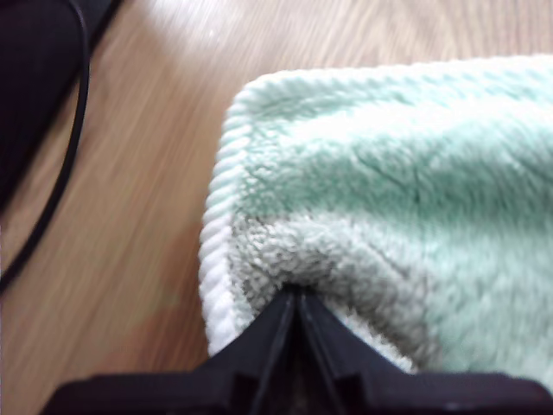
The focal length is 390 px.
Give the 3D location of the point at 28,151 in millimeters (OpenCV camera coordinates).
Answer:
(-124, -30, 193)

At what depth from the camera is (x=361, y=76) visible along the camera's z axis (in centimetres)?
13.8

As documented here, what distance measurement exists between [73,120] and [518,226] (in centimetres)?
19.5

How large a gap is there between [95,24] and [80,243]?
0.398ft

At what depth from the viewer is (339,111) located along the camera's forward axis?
0.455 feet

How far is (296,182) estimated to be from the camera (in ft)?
0.425

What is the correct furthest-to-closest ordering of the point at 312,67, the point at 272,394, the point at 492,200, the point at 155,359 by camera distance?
the point at 312,67 → the point at 155,359 → the point at 492,200 → the point at 272,394

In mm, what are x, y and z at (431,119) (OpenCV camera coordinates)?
(48, -30, 127)

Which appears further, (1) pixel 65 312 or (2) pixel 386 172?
(1) pixel 65 312

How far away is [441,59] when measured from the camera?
148mm

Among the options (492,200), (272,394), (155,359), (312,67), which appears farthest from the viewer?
(312,67)

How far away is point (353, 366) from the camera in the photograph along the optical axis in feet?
0.265

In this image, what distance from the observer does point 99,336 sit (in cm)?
14.9

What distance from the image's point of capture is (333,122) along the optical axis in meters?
0.136

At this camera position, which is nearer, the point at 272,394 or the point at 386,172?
the point at 272,394

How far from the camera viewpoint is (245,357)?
0.085m

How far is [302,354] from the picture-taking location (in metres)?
0.114

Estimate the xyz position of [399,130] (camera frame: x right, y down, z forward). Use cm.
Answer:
(3.8, -2.6, 12.7)

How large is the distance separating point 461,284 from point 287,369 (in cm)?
5.5

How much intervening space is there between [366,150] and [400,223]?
26mm

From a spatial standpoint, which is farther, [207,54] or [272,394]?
[207,54]

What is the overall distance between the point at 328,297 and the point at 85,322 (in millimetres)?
98
